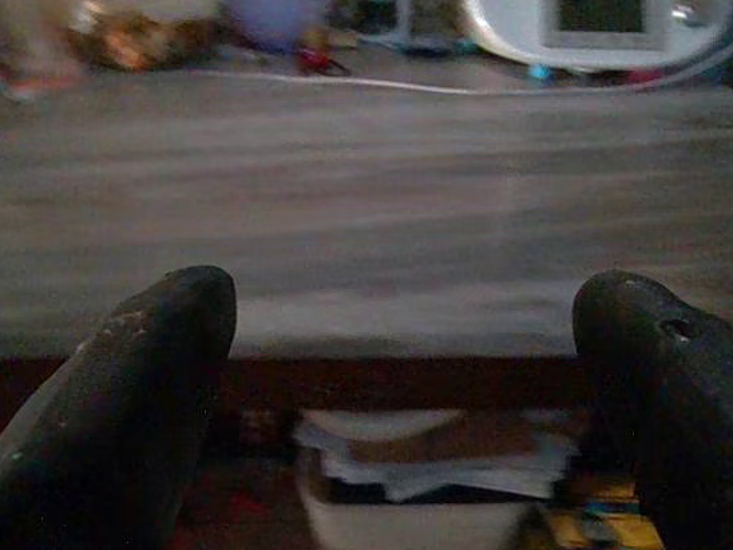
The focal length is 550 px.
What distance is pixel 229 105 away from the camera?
1.523 feet

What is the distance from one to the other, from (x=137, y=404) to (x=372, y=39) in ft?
2.144

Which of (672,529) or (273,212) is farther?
(273,212)

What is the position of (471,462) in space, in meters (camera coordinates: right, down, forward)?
(0.129, 0.229, 0.672)

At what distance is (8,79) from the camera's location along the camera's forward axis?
497 mm

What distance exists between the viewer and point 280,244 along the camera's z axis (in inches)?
11.21

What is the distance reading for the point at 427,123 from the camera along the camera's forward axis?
0.431 m

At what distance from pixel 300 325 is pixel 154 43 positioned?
1.441 feet

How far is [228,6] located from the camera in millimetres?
597

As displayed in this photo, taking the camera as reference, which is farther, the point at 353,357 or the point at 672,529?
the point at 353,357

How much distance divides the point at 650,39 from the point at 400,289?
0.437m

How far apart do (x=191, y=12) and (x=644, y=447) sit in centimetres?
59.7

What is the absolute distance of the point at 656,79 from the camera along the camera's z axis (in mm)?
525

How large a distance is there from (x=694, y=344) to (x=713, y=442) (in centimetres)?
1.4

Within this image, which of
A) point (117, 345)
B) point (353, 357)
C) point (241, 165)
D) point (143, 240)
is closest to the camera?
point (117, 345)

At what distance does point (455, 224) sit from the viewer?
0.304 meters

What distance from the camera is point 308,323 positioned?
23.6 cm

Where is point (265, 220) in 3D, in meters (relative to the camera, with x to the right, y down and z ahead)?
(-0.056, -0.031, 0.306)

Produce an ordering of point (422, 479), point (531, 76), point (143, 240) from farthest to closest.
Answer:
1. point (422, 479)
2. point (531, 76)
3. point (143, 240)

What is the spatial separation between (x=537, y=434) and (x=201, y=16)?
2.062ft

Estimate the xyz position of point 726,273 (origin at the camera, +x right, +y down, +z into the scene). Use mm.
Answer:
(181, -1, 271)

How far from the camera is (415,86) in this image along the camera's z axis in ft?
1.679

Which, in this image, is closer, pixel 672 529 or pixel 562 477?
pixel 672 529
